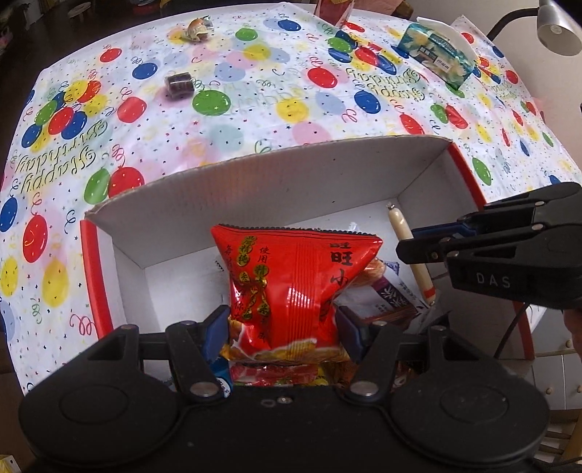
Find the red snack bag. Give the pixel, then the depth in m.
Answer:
[291, 283], 0.130 m

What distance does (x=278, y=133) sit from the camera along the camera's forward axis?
11.24 inches

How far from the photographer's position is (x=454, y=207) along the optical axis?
20.8 cm

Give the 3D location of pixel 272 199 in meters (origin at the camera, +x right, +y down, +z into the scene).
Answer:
(-0.009, -0.035, 0.194)

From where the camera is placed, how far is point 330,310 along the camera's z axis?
133 mm

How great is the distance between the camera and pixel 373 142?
0.554 feet

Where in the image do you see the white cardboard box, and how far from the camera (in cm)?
(254, 189), 17.3 cm

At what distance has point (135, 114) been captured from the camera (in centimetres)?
26.3

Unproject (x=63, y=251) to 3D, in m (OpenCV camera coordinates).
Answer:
(-0.220, 0.004, 0.202)

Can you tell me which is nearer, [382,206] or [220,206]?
[220,206]

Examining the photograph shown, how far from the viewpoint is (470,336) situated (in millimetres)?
208

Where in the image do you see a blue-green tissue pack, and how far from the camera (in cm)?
[434, 58], 38.7 cm

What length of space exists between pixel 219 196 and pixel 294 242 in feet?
0.189

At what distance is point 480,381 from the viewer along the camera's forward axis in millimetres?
53

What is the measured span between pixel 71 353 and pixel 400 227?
304mm

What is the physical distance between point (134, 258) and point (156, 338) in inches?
4.92

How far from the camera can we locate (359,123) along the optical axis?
12.40 inches

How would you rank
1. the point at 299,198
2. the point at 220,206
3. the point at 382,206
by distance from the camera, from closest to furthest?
the point at 220,206 < the point at 299,198 < the point at 382,206

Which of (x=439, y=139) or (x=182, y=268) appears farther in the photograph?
(x=182, y=268)

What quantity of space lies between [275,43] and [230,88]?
0.484 ft
